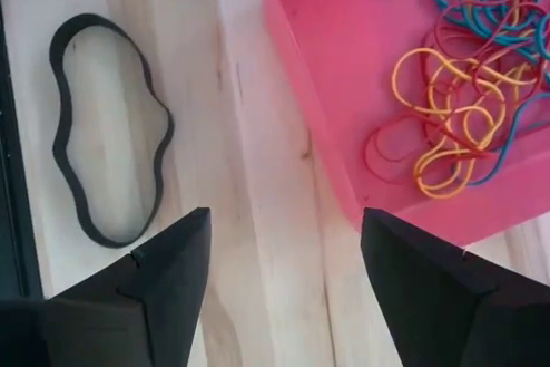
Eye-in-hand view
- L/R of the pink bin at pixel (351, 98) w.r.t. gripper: right
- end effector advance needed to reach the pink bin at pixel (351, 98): 14.3 cm
